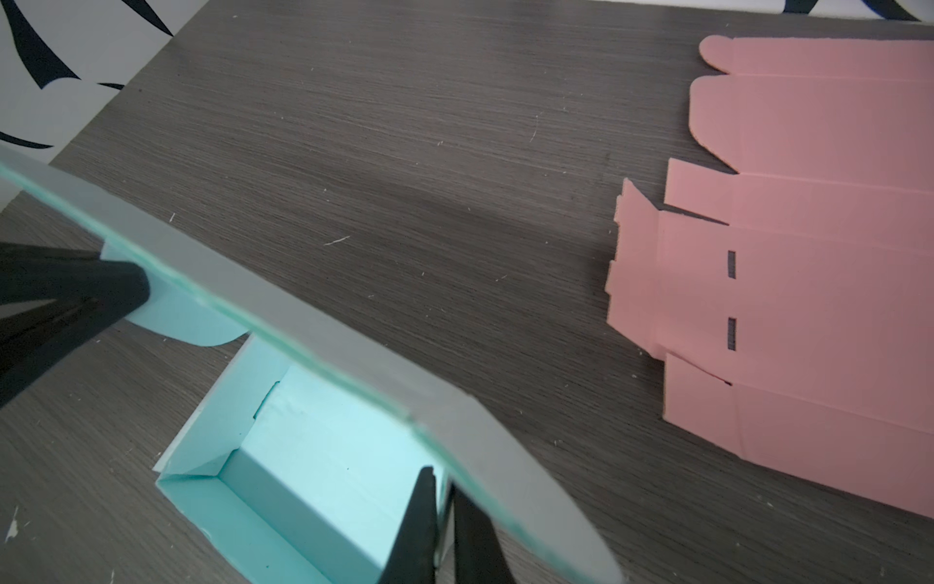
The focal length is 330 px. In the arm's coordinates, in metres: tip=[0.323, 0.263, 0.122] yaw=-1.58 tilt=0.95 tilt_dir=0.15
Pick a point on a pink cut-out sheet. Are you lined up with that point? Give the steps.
Pink cut-out sheet: at (812, 394)
Spot straight below the gripper: (483, 475)
Error right in the picture ≈ 0.179 m
Error up in the picture ≈ 0.036 m
Picture right, in the arm's axes = (cos(yaw), sin(yaw)) = (cos(-1.58), sin(-1.58)) = (-0.009, -1.000)
Picture up, in the arm's axes = (-sin(yaw), cos(yaw)) = (1.000, -0.009)
Move = error right * picture right + error up * picture up = 0.179 * (-0.009, -1.000) + 0.036 * (1.000, -0.009) = (0.034, -0.179) m
Goal = tip + move = (0.323, 0.263) + (0.034, -0.179) = (0.357, 0.084) m
Distance to move = sqrt(0.034^2 + (-0.179)^2) = 0.182 m
Lined up (within 0.02 m)? 0.182 >= 0.02, so no
